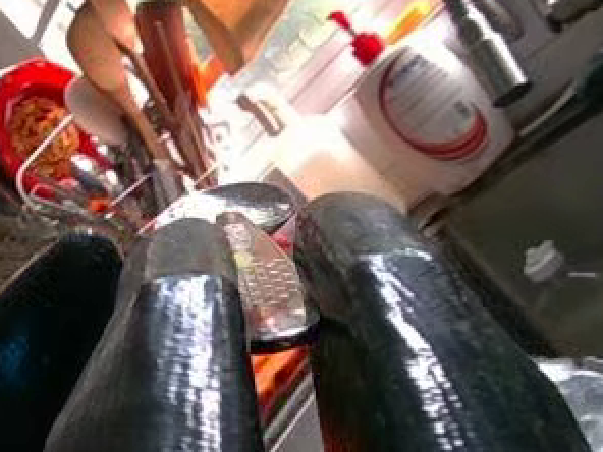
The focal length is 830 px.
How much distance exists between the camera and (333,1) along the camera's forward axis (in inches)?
30.60

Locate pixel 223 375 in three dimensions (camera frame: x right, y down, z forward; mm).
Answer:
(-6, 12, 64)

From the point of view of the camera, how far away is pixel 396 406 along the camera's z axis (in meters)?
0.064

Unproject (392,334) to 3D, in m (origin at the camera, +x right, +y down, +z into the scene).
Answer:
(0.007, 0.009, 0.069)

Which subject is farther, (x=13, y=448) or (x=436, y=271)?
(x=13, y=448)

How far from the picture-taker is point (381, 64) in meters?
0.724

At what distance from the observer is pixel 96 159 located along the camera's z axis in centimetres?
83.6

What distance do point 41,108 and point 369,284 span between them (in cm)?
92.6

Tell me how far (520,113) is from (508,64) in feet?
0.807

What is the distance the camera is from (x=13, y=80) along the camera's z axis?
89.8cm

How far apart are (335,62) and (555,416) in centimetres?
72.8

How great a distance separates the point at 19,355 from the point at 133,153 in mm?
699

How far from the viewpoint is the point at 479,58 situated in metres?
0.454

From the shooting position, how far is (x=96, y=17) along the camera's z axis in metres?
0.839

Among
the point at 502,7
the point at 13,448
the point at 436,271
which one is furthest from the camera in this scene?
the point at 502,7

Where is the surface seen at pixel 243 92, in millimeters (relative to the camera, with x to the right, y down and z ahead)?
(-61, -136, 823)

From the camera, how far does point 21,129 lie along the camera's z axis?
94.4 cm

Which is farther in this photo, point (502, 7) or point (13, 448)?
point (502, 7)

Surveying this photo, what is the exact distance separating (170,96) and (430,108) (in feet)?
0.848

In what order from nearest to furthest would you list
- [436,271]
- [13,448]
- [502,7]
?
1. [436,271]
2. [13,448]
3. [502,7]

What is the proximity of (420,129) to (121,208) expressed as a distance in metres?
0.286

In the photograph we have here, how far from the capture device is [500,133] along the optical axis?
26.88 inches
